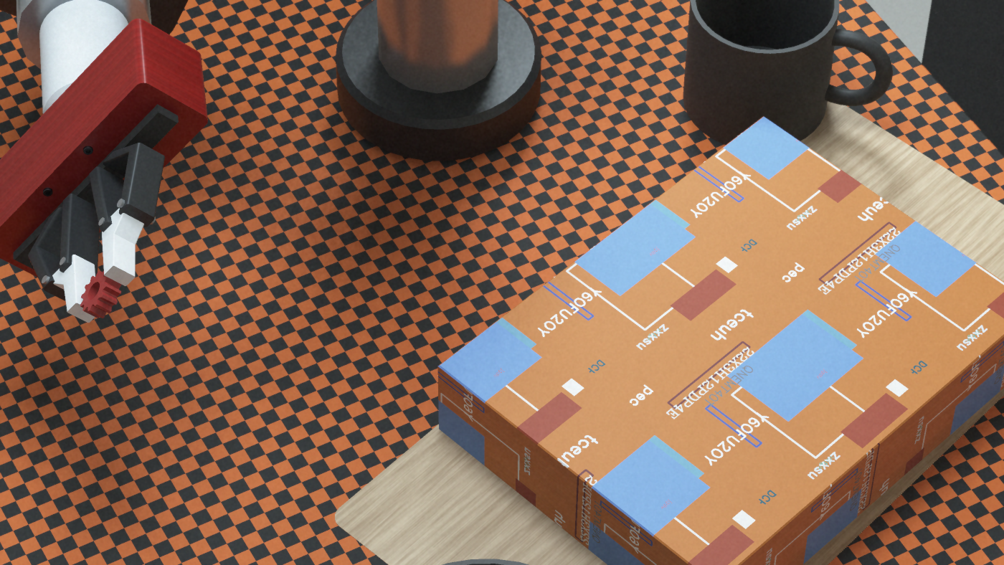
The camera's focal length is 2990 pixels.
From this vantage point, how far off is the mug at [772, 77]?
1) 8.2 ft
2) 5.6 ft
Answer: 2
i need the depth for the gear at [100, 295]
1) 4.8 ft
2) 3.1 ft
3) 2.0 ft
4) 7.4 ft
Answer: 1
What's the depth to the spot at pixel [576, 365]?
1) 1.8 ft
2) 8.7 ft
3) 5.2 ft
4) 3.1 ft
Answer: 3
